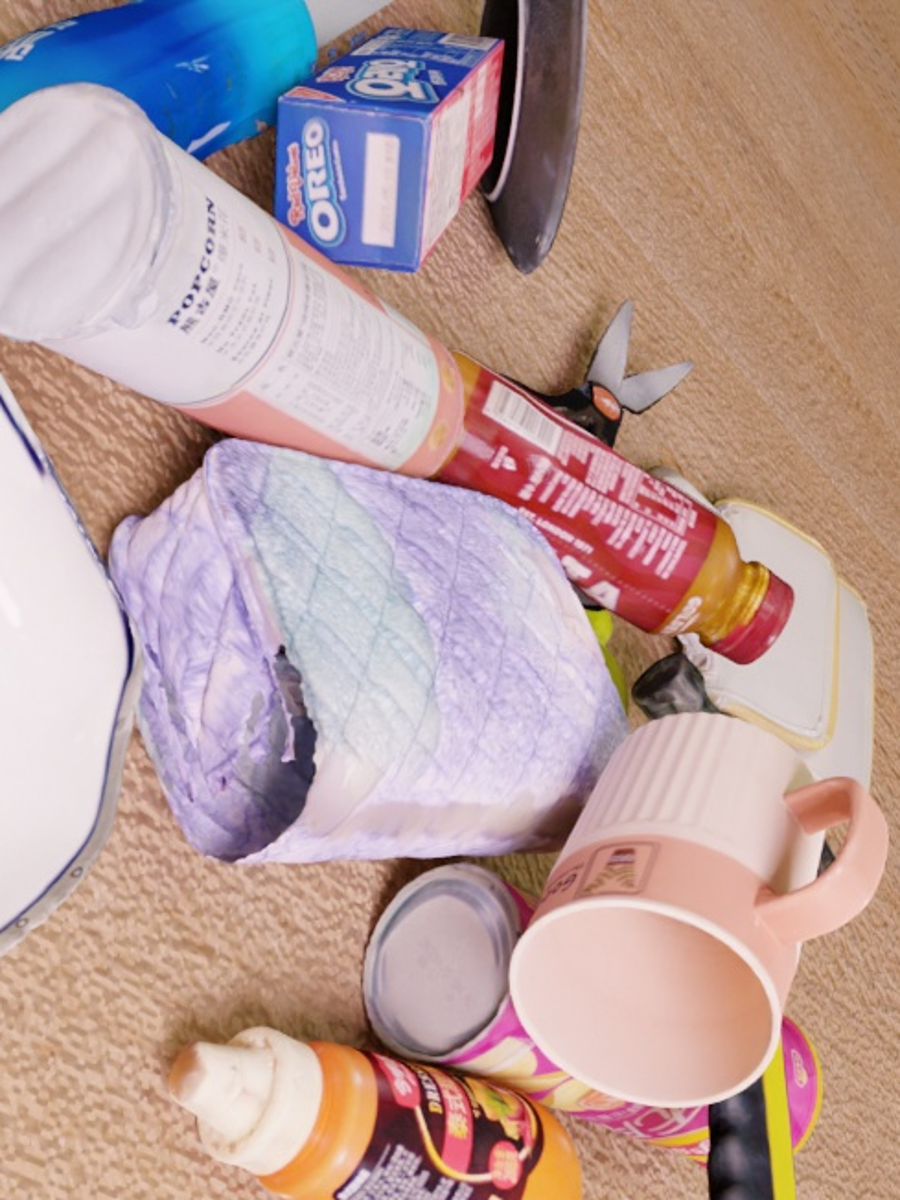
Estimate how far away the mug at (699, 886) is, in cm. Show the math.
Opposite edges: (778, 737), (589, 1088)
Real size: about 12.7 cm
Size in the image = sqrt((778 - 589)^2 + (1088 - 737)^2) = 399 px
Focal length: about 1690 px
Distance from the camera = focal length * real size / size in the image = 1690 * 12.7 / 399 = 53.8 cm
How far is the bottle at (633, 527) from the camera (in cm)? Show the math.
Opposite edges: (460, 429), (778, 637)
Real size: about 15.3 cm
Size in the image = sqrt((778 - 460)^2 + (637 - 429)^2) = 380 px
Distance from the camera = focal length * real size / size in the image = 1690 * 15.3 / 380 = 68.0 cm
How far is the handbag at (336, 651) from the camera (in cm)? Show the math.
Opposite edges: (138, 723), (628, 726)
Real size: about 16.8 cm
Size in the image = sqrt((628 - 138)^2 + (726 - 723)^2) = 490 px
Distance from the camera = focal length * real size / size in the image = 1690 * 16.8 / 490 = 57.9 cm
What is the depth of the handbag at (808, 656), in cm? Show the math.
Opposite edges: (714, 505), (867, 785)
Real size: about 16.4 cm
Size in the image = sqrt((867 - 714)^2 + (785 - 505)^2) = 319 px
Distance from the camera = focal length * real size / size in the image = 1690 * 16.4 / 319 = 86.9 cm
